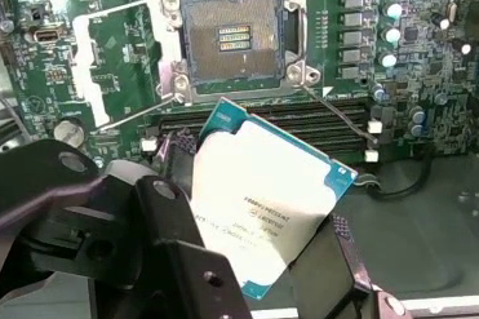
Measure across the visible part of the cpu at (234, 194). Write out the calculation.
Real size ≈ 4.0 cm
Opposite edges: (193, 171), (311, 238)
Size in pixels = √((311 - 193)² + (238 - 171)²) = 136 px
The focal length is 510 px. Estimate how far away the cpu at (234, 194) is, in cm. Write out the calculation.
Distance = focal length · real size / size in pixels = 510 · 4.0 / 136 = 15.0 cm
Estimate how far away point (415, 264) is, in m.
0.266
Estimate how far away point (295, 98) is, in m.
0.325
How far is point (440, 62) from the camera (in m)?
0.310
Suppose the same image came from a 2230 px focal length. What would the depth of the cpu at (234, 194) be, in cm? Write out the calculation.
Distance = focal length · real size / size in pixels = 2230 · 4.0 / 136 = 65.6 cm
